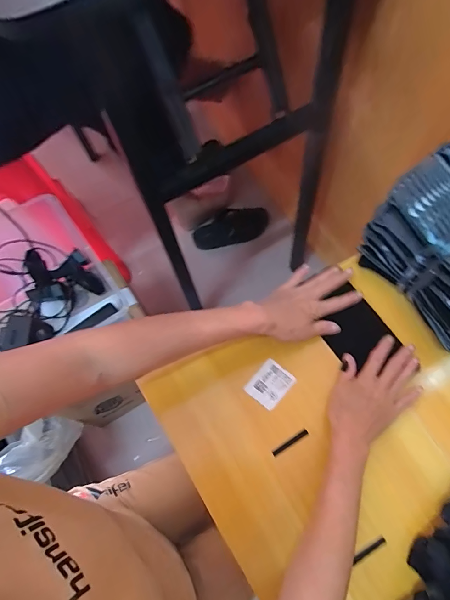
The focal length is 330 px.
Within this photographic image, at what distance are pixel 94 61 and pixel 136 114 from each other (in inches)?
5.91

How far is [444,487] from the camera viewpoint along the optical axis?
0.355 m

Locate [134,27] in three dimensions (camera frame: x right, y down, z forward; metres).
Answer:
(-0.118, -0.364, 0.624)

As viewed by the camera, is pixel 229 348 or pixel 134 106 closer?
pixel 229 348

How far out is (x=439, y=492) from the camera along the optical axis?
0.354 meters

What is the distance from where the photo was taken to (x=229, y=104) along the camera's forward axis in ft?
4.511

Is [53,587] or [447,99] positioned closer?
[53,587]

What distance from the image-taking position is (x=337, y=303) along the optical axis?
460 millimetres

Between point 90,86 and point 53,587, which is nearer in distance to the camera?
point 53,587

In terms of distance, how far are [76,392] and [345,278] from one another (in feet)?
1.219

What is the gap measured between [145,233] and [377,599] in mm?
1262

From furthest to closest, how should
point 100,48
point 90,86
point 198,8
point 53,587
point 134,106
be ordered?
point 198,8
point 134,106
point 90,86
point 100,48
point 53,587

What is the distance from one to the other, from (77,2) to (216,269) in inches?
32.63

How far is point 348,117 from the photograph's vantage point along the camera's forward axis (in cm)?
79.7

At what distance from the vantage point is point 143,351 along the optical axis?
36.8 cm

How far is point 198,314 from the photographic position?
40.2 cm

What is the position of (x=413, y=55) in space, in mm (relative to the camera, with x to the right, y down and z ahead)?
(351, -415, 694)

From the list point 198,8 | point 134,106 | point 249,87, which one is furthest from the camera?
point 249,87

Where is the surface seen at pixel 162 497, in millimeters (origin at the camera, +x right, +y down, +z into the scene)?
(-96, 307, 459)

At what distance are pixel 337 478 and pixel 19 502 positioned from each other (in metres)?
0.293

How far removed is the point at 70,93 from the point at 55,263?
0.296 meters

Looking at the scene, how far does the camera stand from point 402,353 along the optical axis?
1.380ft

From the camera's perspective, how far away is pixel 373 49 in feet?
2.280
